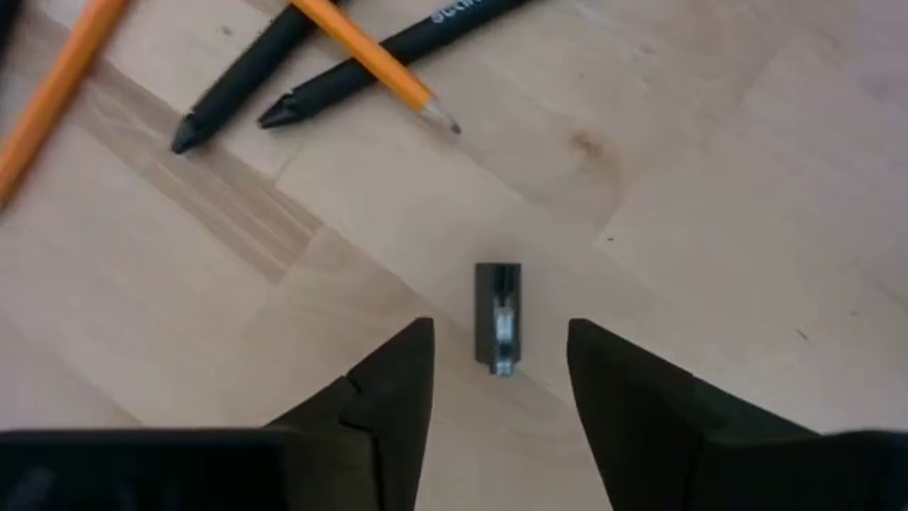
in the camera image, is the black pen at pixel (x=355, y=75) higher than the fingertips Yes.
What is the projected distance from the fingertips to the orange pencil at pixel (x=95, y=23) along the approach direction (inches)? 2.8 in.
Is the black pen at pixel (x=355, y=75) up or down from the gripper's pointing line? Up.
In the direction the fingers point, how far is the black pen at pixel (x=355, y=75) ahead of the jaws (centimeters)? 6.3 cm.
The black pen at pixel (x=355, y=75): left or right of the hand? Left.
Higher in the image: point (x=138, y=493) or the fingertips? The fingertips.
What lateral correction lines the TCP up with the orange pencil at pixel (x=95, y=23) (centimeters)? Left by 12.9 cm.
